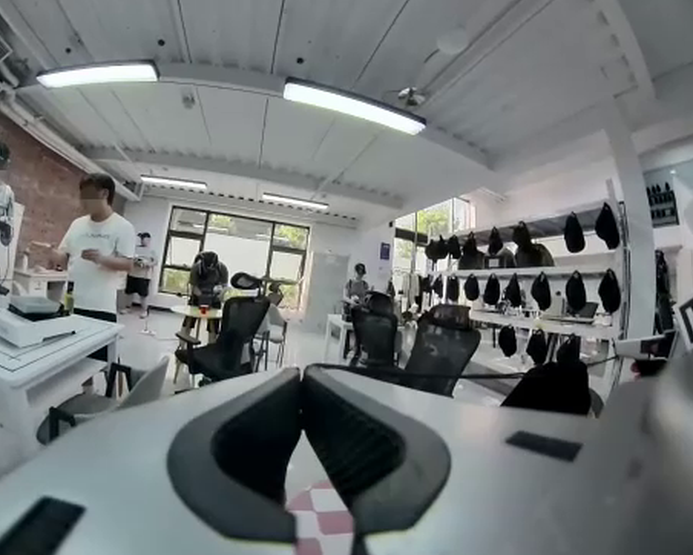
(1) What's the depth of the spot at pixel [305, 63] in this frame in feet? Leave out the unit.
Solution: 4.5
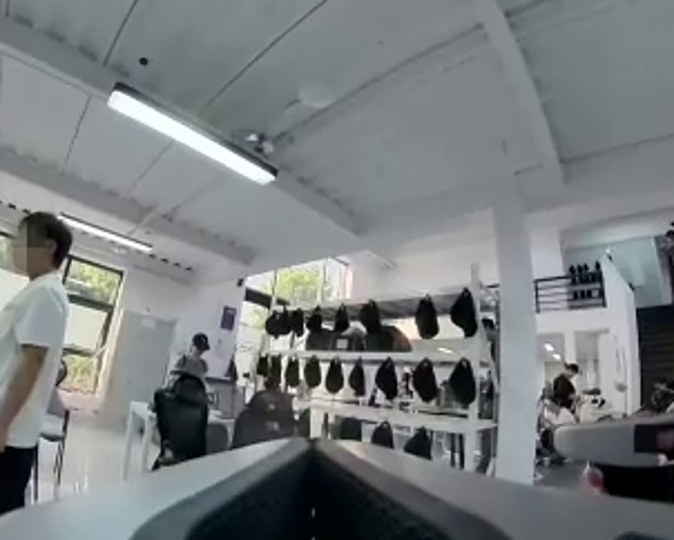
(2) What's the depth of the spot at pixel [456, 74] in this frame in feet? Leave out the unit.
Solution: 5.8
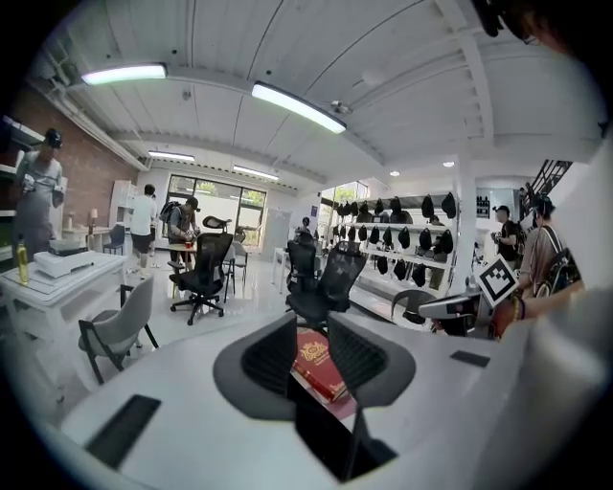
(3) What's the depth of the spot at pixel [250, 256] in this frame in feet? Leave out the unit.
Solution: 15.0
